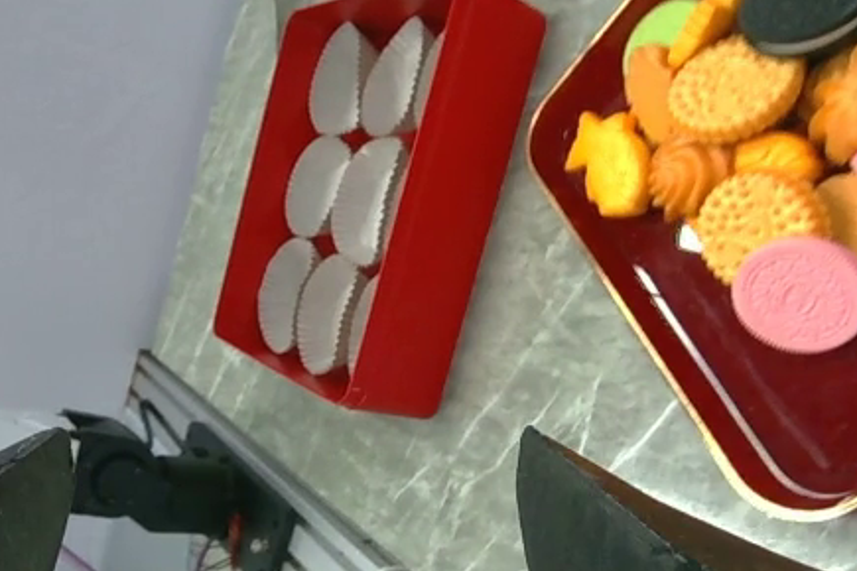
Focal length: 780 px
Would the right arm have the shorter reach to the pink cookie near x=804, y=294, if arms stood at the photo's left and right edges? Yes
If the photo were a map with north at the top, would the pink cookie near x=804, y=294 be south of the round orange cookie near x=729, y=93? Yes
